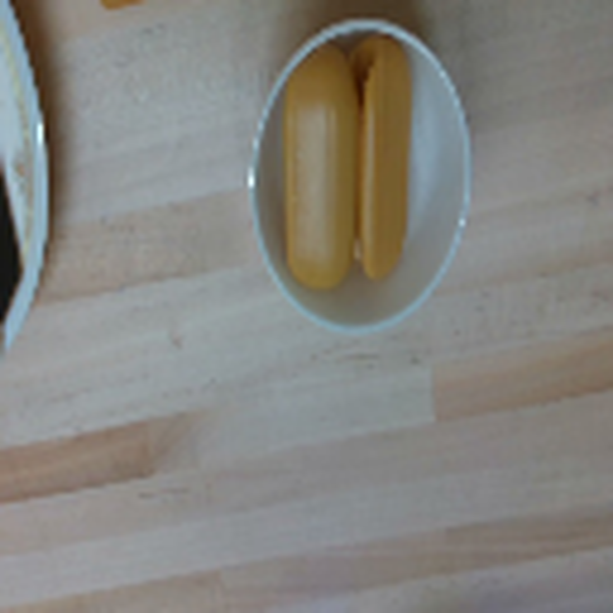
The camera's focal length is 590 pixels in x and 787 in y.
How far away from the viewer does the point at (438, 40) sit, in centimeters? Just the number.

32.4

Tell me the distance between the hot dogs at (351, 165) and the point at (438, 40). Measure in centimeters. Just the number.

7.6

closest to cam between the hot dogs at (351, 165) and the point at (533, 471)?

hot dogs at (351, 165)

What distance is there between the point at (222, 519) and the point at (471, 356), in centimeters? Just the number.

20.0

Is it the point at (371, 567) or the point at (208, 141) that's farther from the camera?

point at (371, 567)

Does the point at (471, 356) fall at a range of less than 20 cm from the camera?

No.

